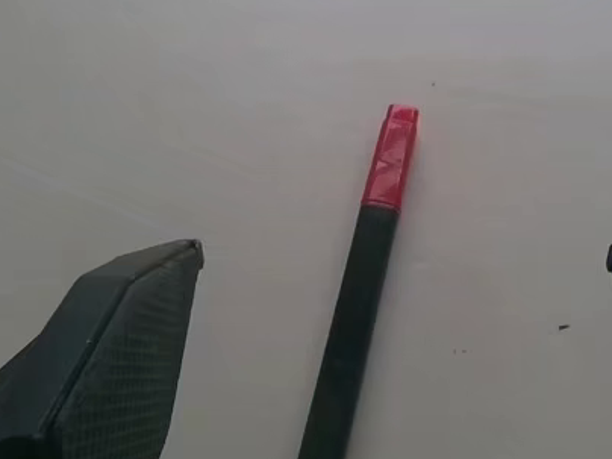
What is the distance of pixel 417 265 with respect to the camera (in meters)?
0.156

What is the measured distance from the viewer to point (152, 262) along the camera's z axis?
8.7 cm

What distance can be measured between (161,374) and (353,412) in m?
0.072

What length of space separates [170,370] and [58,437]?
2.8 centimetres

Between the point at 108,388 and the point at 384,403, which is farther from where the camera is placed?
the point at 384,403

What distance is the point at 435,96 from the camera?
172mm

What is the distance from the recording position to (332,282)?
0.158 m

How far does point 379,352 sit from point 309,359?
18 mm

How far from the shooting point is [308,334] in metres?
0.153

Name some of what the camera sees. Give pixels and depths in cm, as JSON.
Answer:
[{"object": "marker", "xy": [349, 352], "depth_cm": 14.5}]

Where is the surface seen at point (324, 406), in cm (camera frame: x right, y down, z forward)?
(0.5, 4.2, 14.2)

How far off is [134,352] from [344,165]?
105mm

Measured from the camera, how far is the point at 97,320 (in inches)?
2.77

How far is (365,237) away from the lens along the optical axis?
6.05 inches

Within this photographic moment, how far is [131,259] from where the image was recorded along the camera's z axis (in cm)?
9.1

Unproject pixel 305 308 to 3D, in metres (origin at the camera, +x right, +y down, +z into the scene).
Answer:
(0.000, 0.020, 0.156)

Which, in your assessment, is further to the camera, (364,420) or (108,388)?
(364,420)

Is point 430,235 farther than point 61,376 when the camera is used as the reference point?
Yes
